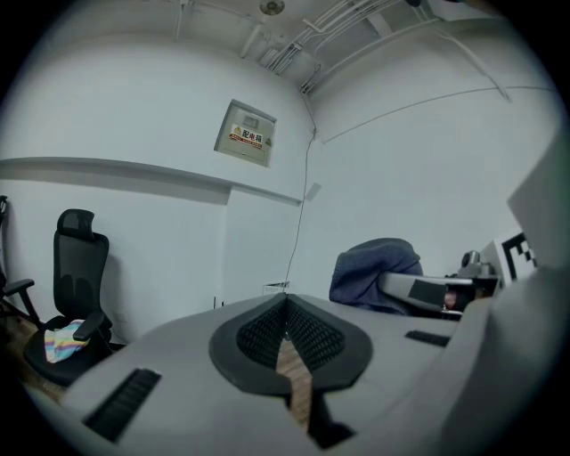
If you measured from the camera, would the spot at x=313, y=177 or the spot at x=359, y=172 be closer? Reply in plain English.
That's the spot at x=359, y=172.
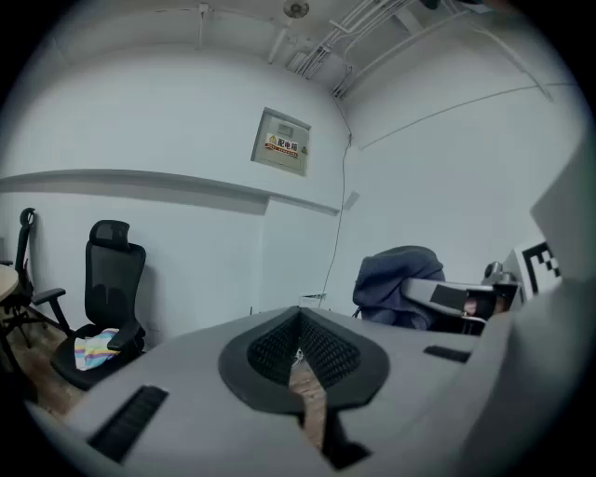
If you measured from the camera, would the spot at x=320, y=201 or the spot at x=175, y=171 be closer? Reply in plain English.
That's the spot at x=175, y=171.
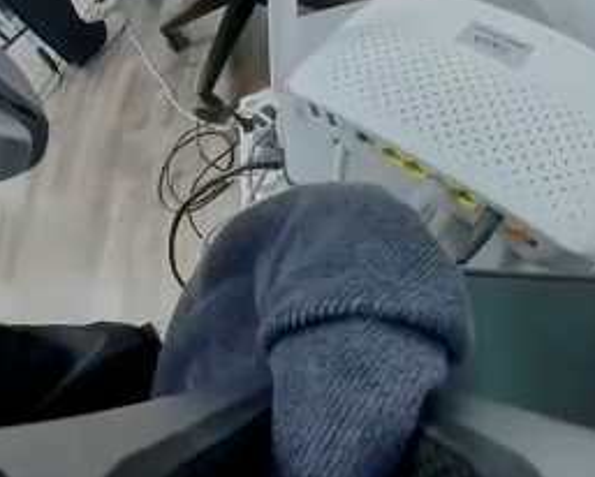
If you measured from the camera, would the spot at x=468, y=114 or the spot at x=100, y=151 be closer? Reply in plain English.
That's the spot at x=468, y=114.
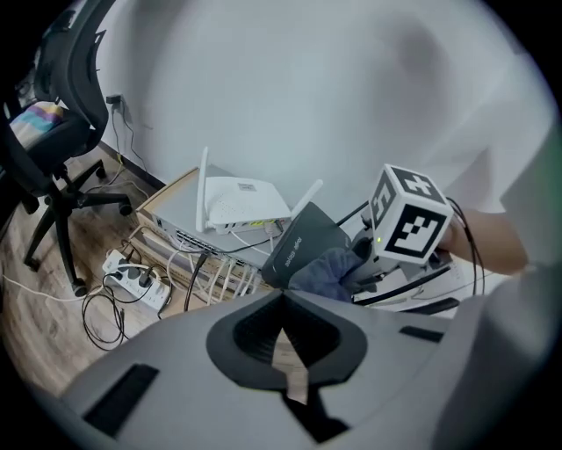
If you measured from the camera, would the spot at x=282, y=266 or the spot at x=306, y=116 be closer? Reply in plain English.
That's the spot at x=282, y=266.
